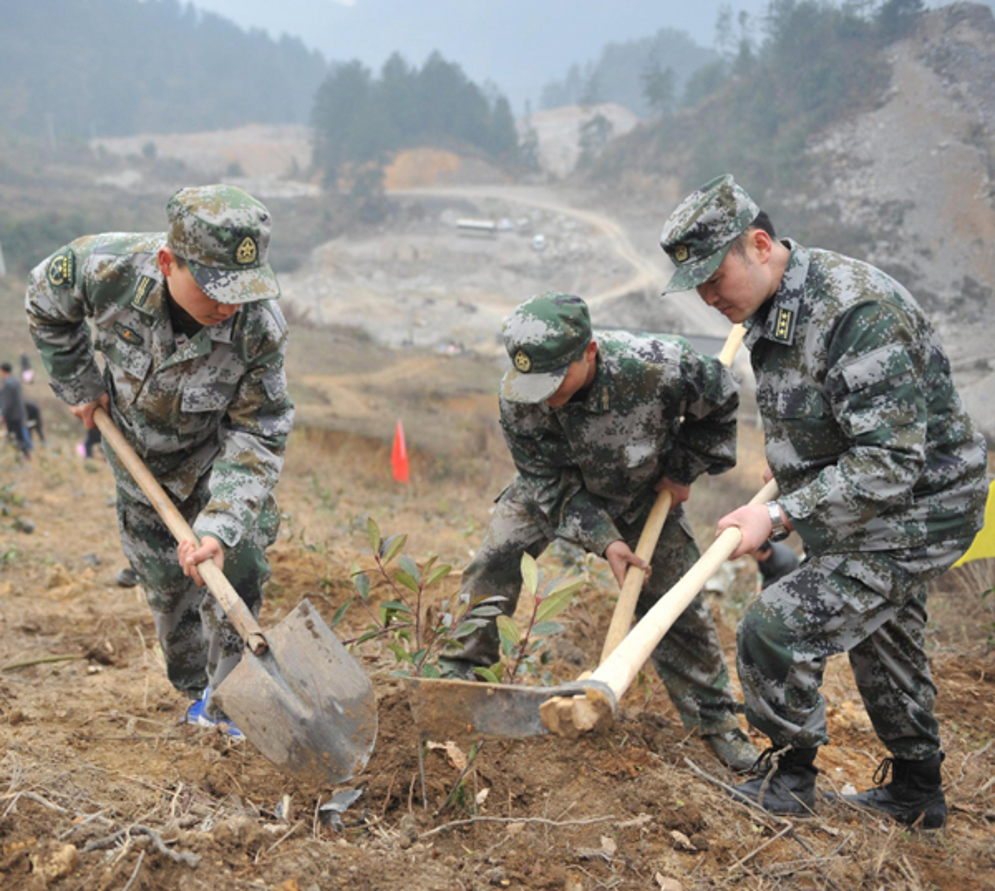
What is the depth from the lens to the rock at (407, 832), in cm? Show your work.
Edge pixels: (406, 812), (407, 848)
Actual span across the line of sight ≈ 9.2 cm
Span in pixels = sqrt((407 - 406)^2 + (848 - 812)^2) = 36 px
Focal length ≈ 870 px
Depth = focal length * actual span / span in pixels = 870 * 9.2 / 36 = 222.3 cm
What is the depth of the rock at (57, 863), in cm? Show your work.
Edge pixels: (30, 861), (79, 861)
Actual span across the line of sight ≈ 10.7 cm
Span in pixels = 79 - 30 = 49 px
Depth = focal length * actual span / span in pixels = 870 * 10.7 / 49 = 190.0 cm
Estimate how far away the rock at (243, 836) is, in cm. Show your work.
Edge pixels: (213, 827), (266, 840)
Actual span across the line of sight ≈ 13.0 cm
Span in pixels = sqrt((266 - 213)^2 + (840 - 827)^2) = 55 px
Depth = focal length * actual span / span in pixels = 870 * 13.0 / 55 = 205.6 cm
